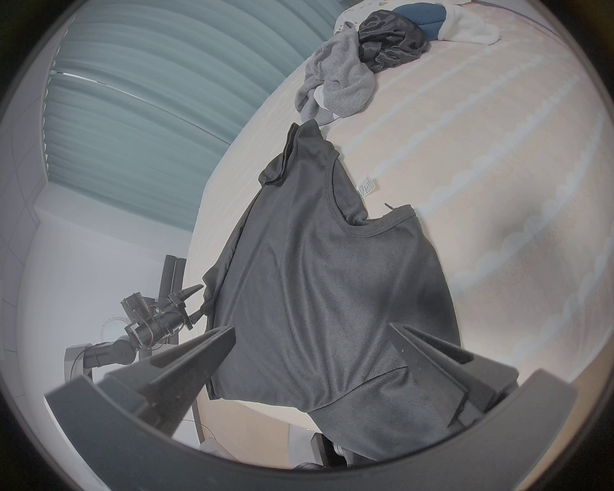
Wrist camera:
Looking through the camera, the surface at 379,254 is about one hundred sixty millimetres away.
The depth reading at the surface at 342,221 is one hundred ninety-nine millimetres.
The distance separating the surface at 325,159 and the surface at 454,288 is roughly two hundred thirty-six millimetres.
